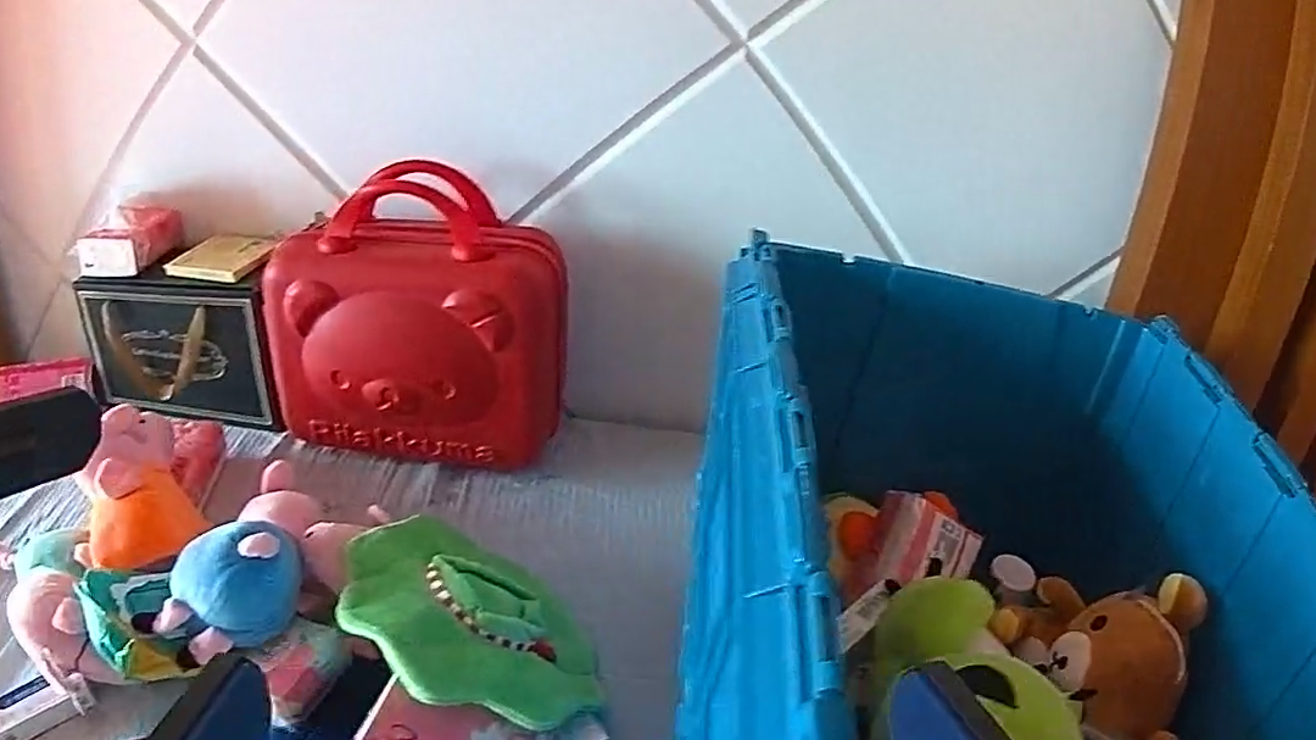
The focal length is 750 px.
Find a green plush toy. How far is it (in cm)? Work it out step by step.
Location: (463, 626)
Endpoints: (346, 562), (600, 709)
Apparent span = √((600 − 346)² + (709 − 562)²) = 293 px
True span ≈ 21.4 cm
Depth = focal length × true span / apparent span = 750 × 21.4 / 293 = 54.8 cm
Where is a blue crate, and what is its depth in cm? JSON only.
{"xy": [1093, 450], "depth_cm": 58.4}
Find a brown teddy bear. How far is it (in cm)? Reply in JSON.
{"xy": [1120, 647], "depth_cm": 40.9}
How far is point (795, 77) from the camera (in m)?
0.644
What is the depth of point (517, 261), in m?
0.665
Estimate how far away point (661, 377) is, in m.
0.859
